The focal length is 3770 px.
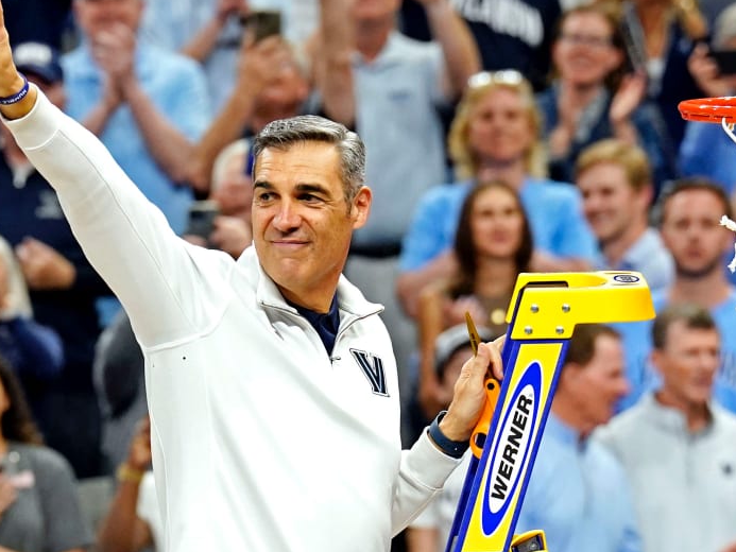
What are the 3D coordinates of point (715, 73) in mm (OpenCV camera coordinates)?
(1837, -1071, 19934)

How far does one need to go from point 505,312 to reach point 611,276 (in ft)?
25.8

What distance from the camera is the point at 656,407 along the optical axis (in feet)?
59.3

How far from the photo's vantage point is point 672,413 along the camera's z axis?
59.1ft

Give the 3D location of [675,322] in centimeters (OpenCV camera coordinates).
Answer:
(149, 22, 1822)

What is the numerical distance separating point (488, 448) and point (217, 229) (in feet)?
28.4

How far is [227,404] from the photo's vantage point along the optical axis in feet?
29.5

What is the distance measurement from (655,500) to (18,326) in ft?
10.4

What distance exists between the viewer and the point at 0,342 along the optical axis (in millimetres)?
18209

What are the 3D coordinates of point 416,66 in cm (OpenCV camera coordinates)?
(26, -110, 1987)

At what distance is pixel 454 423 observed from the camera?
956 centimetres

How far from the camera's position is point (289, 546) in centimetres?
886

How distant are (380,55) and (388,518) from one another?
35.1ft

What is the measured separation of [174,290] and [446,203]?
1005cm

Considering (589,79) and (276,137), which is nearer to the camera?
(276,137)

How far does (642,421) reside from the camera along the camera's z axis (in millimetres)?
18030

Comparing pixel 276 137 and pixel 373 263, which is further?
pixel 373 263

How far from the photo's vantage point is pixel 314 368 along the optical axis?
9193 mm

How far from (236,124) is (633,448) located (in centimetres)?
287

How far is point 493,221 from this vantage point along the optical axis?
60.3 ft

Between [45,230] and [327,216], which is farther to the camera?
[45,230]
